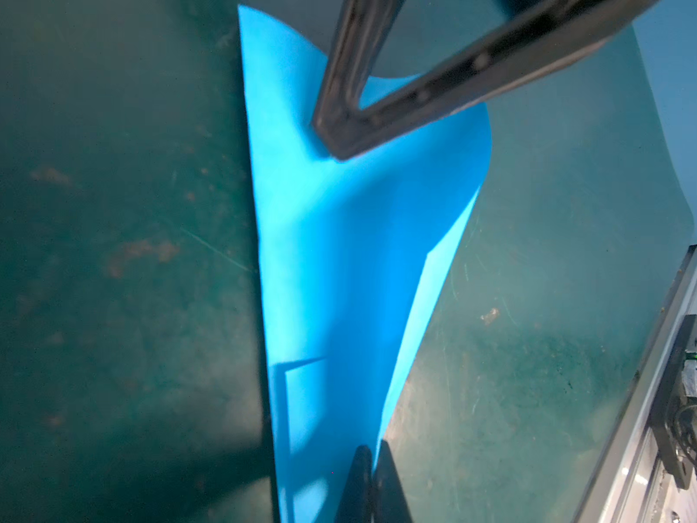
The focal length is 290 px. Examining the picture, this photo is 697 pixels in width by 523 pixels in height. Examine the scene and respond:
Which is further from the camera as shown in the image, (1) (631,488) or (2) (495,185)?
(1) (631,488)

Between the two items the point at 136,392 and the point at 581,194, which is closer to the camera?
the point at 136,392

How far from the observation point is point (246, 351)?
8.4 centimetres

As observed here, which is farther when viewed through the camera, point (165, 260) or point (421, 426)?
point (421, 426)

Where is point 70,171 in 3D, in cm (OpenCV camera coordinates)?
(-6.4, -1.9, 7.4)

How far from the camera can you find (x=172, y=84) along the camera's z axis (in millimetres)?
87

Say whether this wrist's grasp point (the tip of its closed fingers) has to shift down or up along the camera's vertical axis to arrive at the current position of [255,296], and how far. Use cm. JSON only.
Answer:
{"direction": "up", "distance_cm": 4.5}

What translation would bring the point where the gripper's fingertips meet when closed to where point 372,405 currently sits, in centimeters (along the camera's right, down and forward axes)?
(0.2, -1.1, 0.3)

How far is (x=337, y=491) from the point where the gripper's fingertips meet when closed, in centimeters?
1.5

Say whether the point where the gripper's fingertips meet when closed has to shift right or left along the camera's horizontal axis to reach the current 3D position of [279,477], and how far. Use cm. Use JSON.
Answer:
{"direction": "left", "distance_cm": 2.6}

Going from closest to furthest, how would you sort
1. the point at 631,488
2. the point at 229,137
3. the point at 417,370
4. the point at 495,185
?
the point at 229,137 → the point at 417,370 → the point at 495,185 → the point at 631,488

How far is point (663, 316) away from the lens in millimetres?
268

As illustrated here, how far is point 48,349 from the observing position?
0.219 feet

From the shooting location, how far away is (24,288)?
6.7 centimetres

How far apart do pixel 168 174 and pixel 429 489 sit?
13.2cm

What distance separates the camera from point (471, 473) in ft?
0.386

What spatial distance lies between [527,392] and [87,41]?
20.6 centimetres

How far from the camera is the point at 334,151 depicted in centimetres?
9.2

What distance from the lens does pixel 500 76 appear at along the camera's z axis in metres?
0.064

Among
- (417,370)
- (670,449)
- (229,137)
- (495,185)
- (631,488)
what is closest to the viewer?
(229,137)

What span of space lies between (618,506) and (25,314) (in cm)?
30.2

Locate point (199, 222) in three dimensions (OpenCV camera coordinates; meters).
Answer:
(-0.041, -0.010, 0.084)

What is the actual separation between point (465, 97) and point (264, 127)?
0.058 meters

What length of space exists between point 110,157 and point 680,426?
0.411 m

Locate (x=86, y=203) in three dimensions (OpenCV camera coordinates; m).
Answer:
(-0.061, -0.013, 0.074)

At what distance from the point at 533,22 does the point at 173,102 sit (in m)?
0.090

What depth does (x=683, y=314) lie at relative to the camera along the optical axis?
0.301 m
